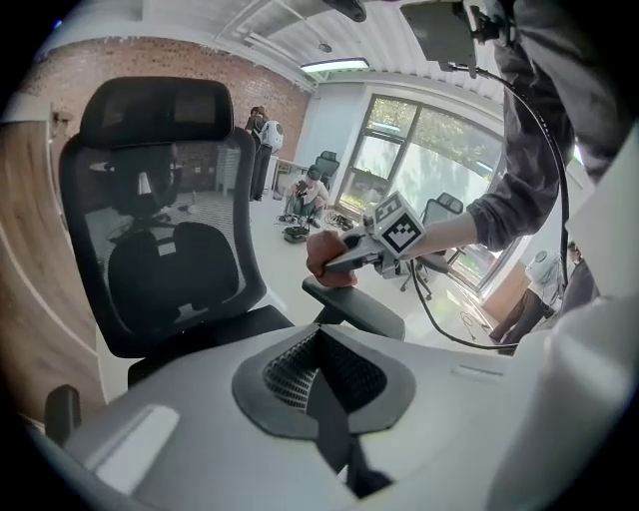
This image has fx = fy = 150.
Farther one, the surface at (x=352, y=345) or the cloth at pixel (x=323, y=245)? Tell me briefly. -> It would be the cloth at pixel (x=323, y=245).
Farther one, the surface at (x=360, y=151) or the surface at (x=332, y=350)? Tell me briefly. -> It would be the surface at (x=360, y=151).
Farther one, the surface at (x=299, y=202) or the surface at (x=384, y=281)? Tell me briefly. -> It would be the surface at (x=299, y=202).
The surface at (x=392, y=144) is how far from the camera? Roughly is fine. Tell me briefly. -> It's roughly 221 centimeters from the lens.
